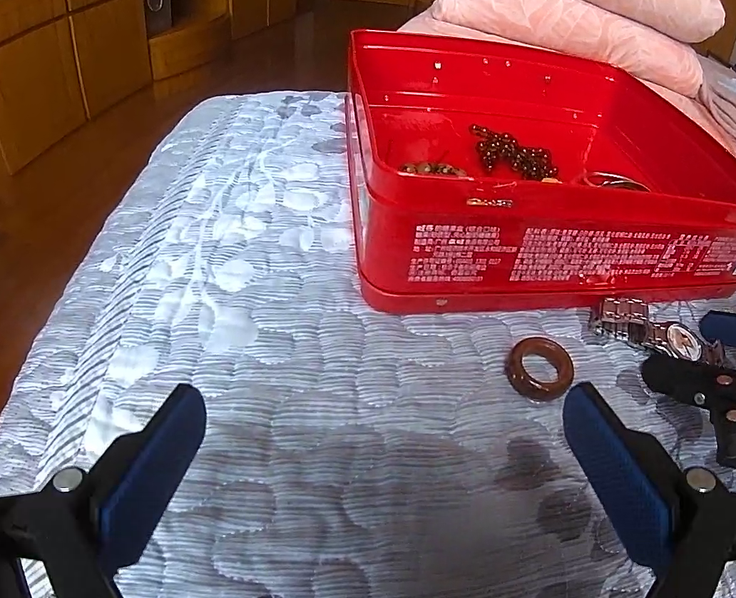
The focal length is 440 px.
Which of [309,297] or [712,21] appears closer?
[309,297]

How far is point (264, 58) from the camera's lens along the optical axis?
71.91 inches

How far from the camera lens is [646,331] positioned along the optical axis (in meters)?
0.185

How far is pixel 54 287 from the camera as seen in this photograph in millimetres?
819

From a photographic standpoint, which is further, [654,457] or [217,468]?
[217,468]

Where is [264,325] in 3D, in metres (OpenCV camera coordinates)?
(-0.044, 0.011, 0.185)

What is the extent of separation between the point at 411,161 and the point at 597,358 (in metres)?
0.175

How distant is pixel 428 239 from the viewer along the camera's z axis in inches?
6.36

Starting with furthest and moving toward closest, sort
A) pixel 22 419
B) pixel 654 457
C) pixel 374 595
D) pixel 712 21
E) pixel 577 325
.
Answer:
pixel 712 21 > pixel 577 325 > pixel 22 419 > pixel 374 595 > pixel 654 457

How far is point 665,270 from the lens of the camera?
0.609 ft

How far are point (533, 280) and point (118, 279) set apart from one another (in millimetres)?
197

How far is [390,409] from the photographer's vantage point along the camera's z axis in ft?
0.527

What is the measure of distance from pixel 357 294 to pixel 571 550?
140 mm

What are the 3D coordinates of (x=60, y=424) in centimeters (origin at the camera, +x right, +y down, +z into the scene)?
(-12.3, 5.2, 13.8)

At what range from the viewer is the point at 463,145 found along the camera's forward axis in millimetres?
305

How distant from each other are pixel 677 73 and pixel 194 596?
1.110m

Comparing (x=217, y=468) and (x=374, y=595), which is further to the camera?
(x=217, y=468)

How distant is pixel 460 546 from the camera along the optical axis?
12.5cm

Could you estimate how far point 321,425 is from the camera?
0.156 m

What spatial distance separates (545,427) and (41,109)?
1.568 meters

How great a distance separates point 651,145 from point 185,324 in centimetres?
36.1

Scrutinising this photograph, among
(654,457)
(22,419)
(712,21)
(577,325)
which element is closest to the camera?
(654,457)

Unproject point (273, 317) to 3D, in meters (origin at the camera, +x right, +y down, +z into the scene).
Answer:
(-0.041, 0.008, 0.187)
